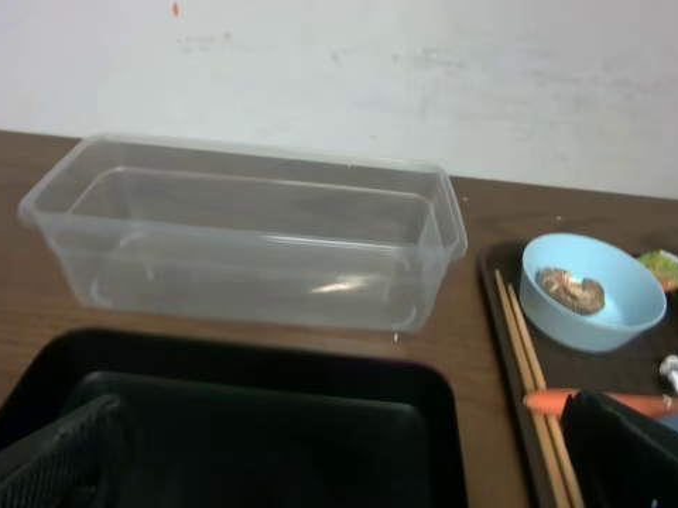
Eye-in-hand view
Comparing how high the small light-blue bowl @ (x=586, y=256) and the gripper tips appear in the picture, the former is higher.
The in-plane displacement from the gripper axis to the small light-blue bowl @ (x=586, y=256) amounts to 0.225 m to the right and 0.120 m down.
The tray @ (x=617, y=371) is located 0.361 m from the end effector's fingertips.
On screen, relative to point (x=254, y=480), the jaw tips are higher.
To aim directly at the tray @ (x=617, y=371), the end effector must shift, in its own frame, down.
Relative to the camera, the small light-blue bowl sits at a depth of 0.434 m.
